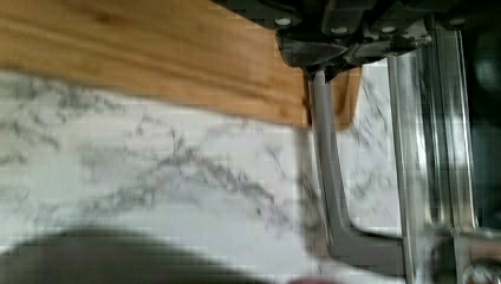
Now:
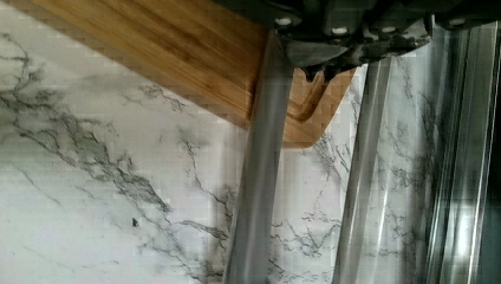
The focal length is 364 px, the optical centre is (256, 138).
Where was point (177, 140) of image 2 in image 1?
[266, 152]
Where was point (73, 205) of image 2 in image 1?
[224, 211]
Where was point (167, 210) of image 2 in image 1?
[273, 198]
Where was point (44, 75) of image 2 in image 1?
[185, 138]
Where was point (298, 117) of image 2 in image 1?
[335, 111]
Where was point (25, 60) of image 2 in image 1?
[173, 134]
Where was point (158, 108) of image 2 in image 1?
[249, 135]
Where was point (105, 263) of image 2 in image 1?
[250, 241]
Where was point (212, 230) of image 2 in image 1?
[300, 202]
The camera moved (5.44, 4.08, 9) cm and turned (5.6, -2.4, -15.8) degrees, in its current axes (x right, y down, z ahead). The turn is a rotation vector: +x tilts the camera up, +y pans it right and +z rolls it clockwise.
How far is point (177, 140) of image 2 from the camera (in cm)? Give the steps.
Match in image 1: (266, 152)
Lens distortion: small
Corrected for the turn = (266, 152) rotated by (-5.6, 2.4, 15.8) degrees = (272, 192)
Disparity in x = 272 - 177 = 95 px
Pixels from centre = 272 - 256 = 16 px
Depth = (focal length · move right - pixels from centre · move ahead) / disparity = (364 · 5.44 - 16 · 9) / 95 = (1980.16 - 144) / 95 = 1836.16 / 95 = 19.3 cm
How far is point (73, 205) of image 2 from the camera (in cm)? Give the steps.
Match in image 1: (224, 211)
Lens distortion: small
Corrected for the turn = (224, 211) rotated by (-5.6, 2.4, 15.8) degrees = (215, 238)
Disparity in x = 215 - 73 = 142 px
Pixels from centre = 215 - 256 = -41 px
Depth = (focal length · move right - pixels from centre · move ahead) / disparity = (364 · 5.44 - (-41) · 9) / 142 = (1980.16 - (-369)) / 142 = 2349.16 / 142 = 16.5 cm
